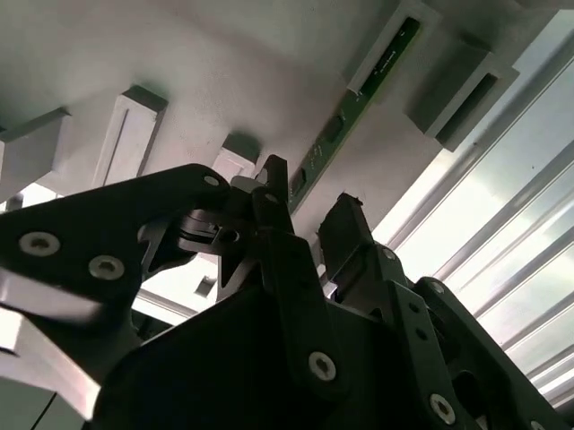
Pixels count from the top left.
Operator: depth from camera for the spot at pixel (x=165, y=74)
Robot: ~15.3 centimeters
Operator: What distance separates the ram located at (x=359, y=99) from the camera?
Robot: ~13.9 centimeters
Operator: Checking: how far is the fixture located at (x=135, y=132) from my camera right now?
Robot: ~15.7 centimeters
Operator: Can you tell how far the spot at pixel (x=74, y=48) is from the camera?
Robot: ~14.9 centimeters
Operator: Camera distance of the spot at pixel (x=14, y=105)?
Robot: ~16.4 centimeters
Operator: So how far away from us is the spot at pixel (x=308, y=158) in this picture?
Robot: ~16.7 centimeters
